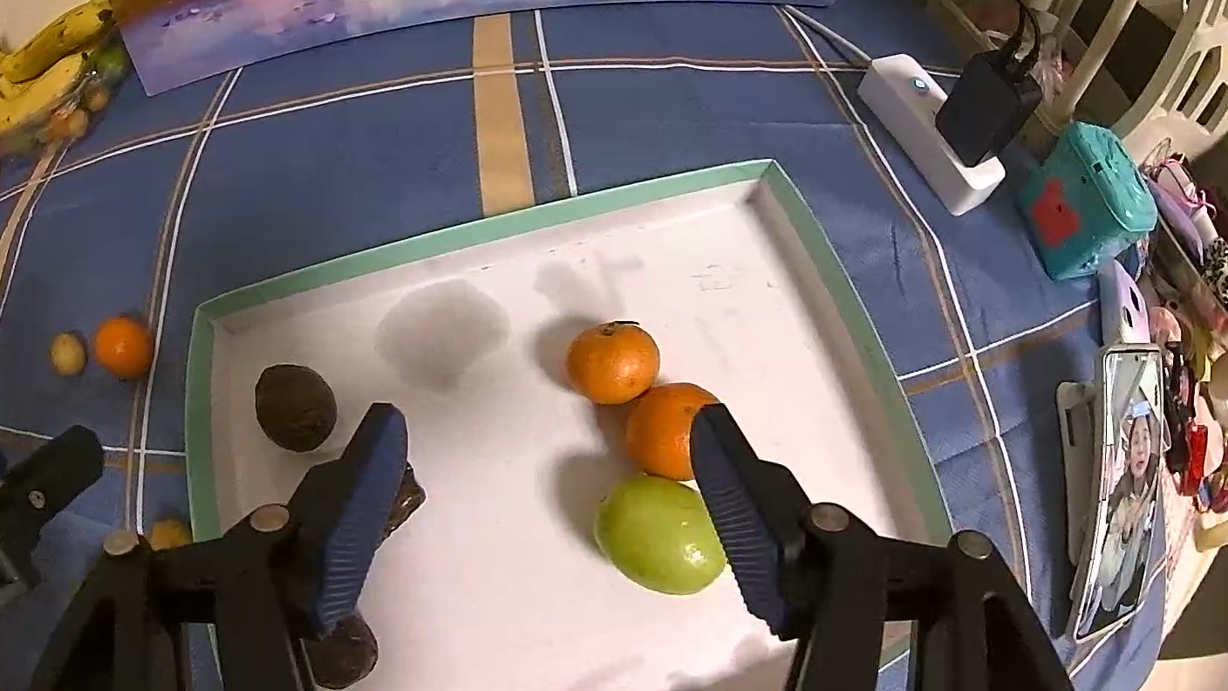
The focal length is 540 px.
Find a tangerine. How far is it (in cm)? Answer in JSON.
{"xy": [612, 362], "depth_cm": 19.5}
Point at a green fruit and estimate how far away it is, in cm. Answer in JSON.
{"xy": [656, 531], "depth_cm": 15.9}
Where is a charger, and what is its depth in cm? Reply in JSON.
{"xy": [985, 126], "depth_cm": 22.0}
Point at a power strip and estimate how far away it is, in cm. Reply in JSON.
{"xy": [897, 91], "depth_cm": 27.8}
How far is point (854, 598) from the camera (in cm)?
5.3
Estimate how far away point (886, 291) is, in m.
0.237
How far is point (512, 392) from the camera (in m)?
0.222
